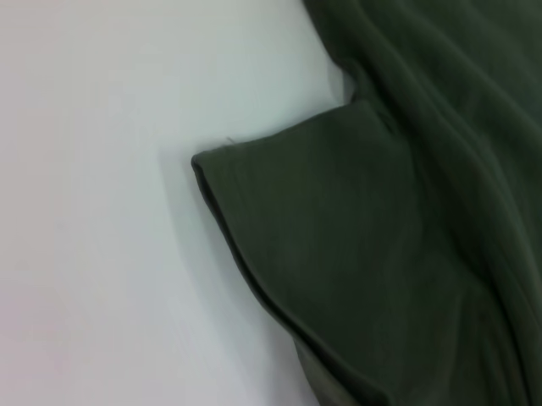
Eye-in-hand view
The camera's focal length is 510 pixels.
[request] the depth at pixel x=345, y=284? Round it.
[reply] Roughly 20 cm from the viewpoint.
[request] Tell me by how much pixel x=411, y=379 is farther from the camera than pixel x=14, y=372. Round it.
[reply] 4 cm, approximately.
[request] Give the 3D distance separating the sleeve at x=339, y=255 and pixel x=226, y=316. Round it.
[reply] About 5 cm, straight-line.
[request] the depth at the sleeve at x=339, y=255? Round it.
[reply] Somewhere near 21 cm.
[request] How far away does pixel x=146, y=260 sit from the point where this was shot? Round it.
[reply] It's 18 cm away.
